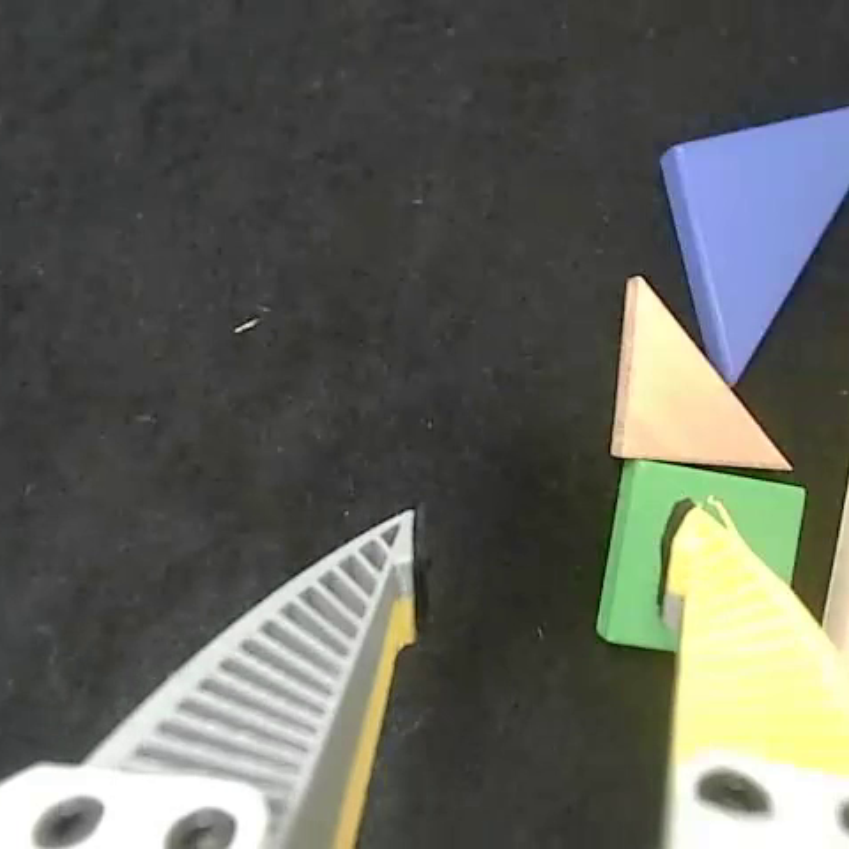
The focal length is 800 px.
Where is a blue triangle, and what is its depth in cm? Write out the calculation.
Location: (756, 193)
Edges: (664, 154), (816, 243)
Size in the image = sqrt((816 - 664)^2 + (243 - 154)^2) = 176 px
True size ≈ 3.4 cm
Distance from the camera = focal length * true size / size in the image = 800 * 3.4 / 176 = 15.5 cm
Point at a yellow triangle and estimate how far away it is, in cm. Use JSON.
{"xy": [678, 411], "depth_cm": 15.5}
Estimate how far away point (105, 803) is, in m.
0.07
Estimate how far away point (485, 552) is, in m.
0.16
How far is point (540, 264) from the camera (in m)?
0.16
